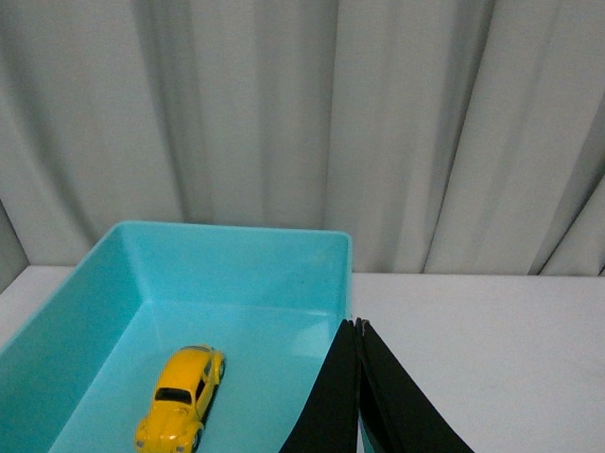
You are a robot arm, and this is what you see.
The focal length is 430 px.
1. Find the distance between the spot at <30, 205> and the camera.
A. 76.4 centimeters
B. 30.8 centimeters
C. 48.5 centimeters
C
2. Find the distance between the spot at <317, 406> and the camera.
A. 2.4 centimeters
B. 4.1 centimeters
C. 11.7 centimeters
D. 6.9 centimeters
D
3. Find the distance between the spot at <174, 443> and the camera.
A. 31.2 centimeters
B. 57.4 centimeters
A
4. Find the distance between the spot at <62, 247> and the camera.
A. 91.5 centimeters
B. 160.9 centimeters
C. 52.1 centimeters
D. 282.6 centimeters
C
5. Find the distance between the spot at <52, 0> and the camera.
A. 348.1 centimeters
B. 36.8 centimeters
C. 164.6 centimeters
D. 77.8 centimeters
B
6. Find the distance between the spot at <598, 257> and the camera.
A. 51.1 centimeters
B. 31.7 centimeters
A
